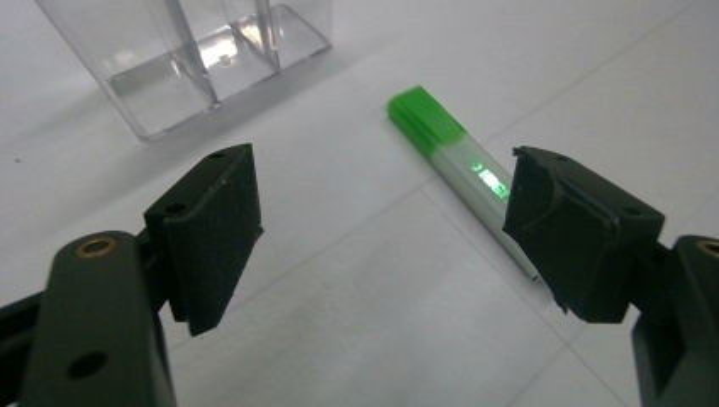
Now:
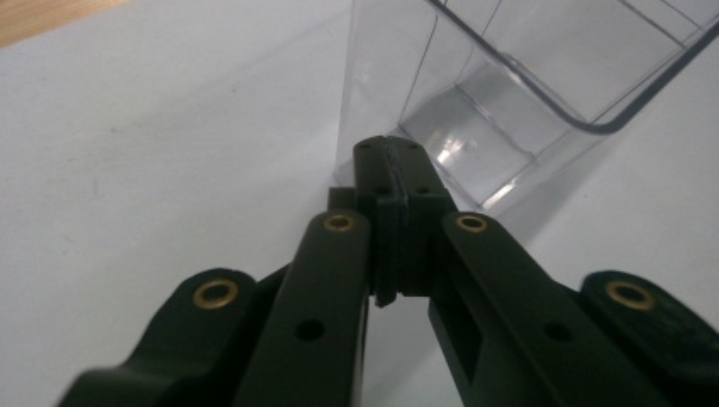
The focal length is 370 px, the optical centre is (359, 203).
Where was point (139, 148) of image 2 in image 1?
out of view
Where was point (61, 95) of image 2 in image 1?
out of view
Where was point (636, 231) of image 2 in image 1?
[538, 25]
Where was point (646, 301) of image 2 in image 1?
on the gripper
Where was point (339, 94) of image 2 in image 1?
out of view
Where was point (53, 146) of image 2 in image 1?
out of view
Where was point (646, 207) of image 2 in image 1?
[548, 15]
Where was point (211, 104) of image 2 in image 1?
out of view
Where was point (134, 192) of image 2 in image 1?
out of view
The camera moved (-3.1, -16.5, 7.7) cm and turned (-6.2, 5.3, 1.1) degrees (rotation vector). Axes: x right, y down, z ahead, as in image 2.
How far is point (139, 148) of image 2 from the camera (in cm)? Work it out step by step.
Match in image 1: out of view, so can't triangulate
Estimated depth: about 15.7 cm
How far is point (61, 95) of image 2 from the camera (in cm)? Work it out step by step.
Match in image 1: out of view, so can't triangulate
Estimated depth: about 16.3 cm
